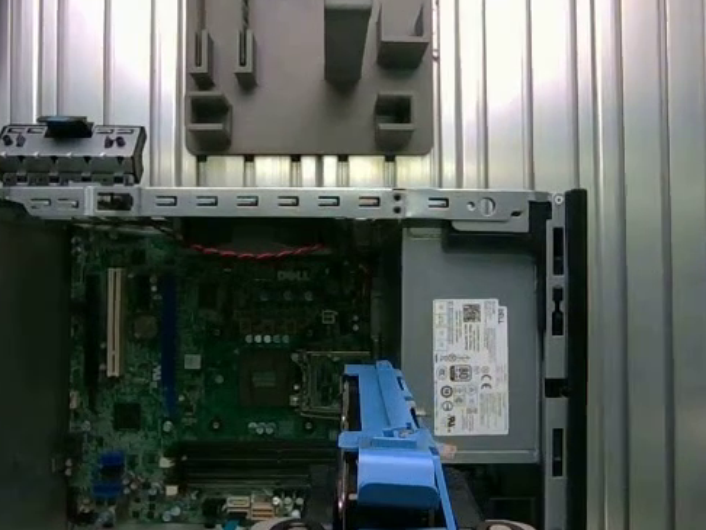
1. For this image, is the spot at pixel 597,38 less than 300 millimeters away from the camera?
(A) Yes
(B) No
(B)
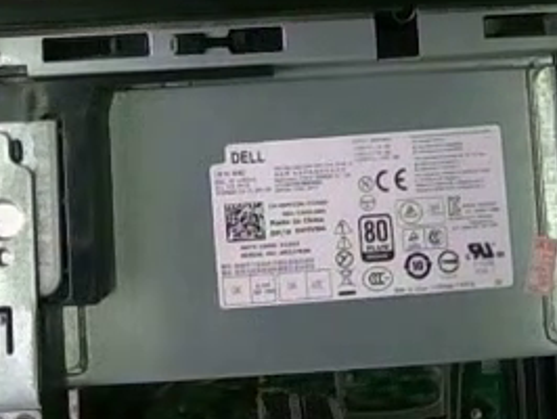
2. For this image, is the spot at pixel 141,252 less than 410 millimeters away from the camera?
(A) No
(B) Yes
(B)
